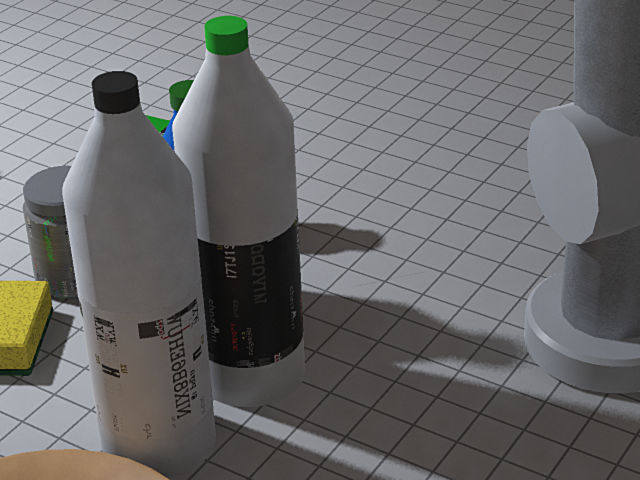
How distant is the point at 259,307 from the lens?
3.583 ft

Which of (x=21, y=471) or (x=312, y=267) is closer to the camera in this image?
(x=21, y=471)

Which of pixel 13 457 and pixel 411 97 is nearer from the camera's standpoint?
pixel 13 457

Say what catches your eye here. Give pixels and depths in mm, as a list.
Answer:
- bottle (244,220): 1046 mm

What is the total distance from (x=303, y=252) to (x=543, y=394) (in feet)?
0.922

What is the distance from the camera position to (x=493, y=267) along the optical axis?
4.238 feet

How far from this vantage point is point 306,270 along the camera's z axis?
1.297 meters

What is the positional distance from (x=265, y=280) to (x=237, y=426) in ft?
0.413

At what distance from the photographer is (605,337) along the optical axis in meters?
1.146

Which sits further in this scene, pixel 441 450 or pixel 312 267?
pixel 312 267

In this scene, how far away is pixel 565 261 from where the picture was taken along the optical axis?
3.790ft

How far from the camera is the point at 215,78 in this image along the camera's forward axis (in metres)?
1.010

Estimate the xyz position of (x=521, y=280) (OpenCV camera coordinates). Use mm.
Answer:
(177, 36, 1274)

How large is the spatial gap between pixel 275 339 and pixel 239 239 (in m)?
0.101

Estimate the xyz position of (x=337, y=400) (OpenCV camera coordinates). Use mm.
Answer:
(14, 127, 1149)

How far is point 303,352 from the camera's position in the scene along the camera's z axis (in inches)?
45.78

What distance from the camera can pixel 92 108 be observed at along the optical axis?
1556 mm

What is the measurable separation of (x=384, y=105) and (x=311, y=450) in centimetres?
54.0
